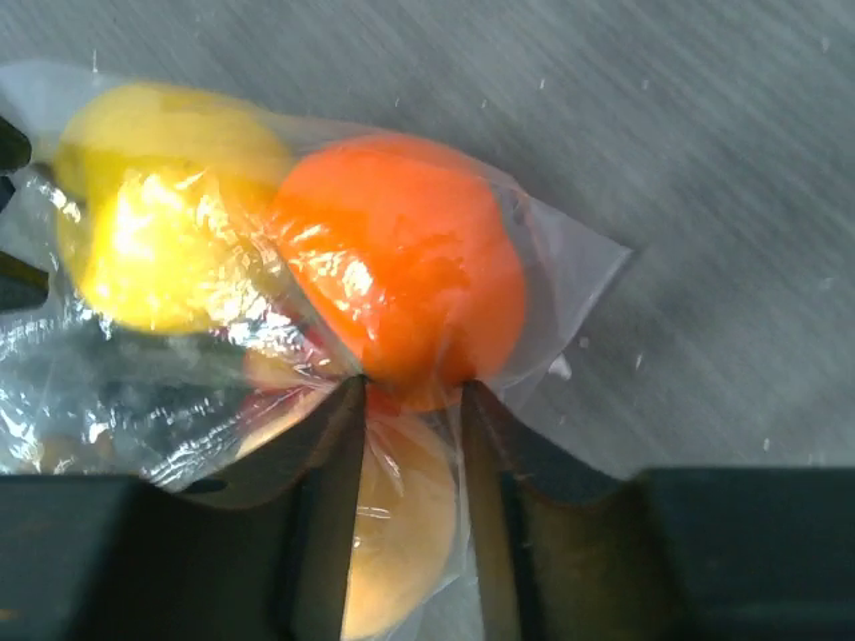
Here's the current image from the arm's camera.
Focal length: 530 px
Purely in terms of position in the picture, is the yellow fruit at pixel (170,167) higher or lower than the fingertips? higher
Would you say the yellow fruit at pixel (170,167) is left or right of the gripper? left
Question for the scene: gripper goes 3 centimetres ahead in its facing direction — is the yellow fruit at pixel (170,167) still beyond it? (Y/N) Y
